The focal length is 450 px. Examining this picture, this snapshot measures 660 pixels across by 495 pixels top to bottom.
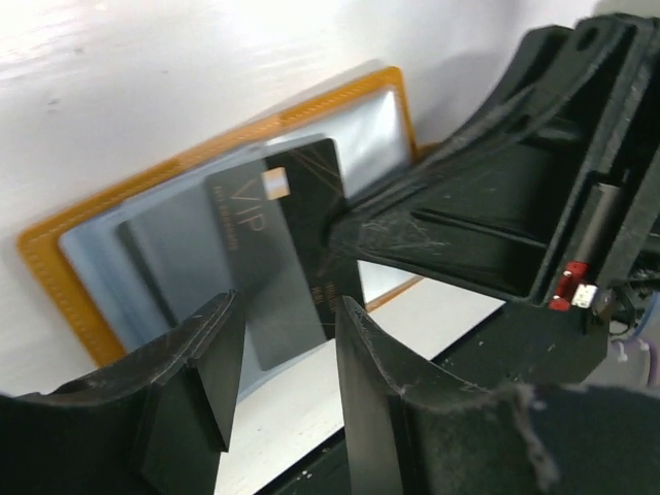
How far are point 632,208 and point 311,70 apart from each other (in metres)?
0.126

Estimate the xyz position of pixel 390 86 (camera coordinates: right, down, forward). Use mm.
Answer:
(26, -70, 197)

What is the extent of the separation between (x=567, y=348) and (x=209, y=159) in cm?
34.8

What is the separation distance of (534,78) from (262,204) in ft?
0.389

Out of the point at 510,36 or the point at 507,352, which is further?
the point at 507,352

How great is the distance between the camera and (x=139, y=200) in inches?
5.66

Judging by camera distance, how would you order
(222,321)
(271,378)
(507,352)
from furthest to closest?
(507,352), (271,378), (222,321)

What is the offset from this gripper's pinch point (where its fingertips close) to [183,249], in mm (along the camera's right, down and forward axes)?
(-37, -18, 5)

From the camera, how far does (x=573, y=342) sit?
38.7 centimetres

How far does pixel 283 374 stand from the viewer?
0.212 meters

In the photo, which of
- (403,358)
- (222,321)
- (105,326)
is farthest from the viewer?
(105,326)

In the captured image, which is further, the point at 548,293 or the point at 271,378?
the point at 271,378

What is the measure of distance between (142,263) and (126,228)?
0.044 ft

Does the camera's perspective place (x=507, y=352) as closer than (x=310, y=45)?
No

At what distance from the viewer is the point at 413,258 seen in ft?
0.600

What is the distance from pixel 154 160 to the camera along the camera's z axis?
152 mm

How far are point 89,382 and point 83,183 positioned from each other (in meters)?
0.090

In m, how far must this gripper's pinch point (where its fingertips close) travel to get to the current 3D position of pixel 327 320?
0.051

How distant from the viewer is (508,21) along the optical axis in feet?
0.792

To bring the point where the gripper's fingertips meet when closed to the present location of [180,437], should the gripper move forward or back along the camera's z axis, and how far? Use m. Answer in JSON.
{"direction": "back", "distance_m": 0.073}

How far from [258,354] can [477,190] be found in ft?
0.351

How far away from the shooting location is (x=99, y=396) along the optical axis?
0.062m

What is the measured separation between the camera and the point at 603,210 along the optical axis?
0.531ft

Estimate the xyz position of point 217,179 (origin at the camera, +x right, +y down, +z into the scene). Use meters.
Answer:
(-0.040, -0.024, 0.155)

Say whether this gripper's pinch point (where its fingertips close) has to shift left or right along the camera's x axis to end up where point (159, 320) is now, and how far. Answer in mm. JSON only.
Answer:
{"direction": "left", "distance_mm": 46}

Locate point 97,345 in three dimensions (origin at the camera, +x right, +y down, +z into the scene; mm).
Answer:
(-81, 34, 150)

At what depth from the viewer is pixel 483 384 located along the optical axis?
31.6cm
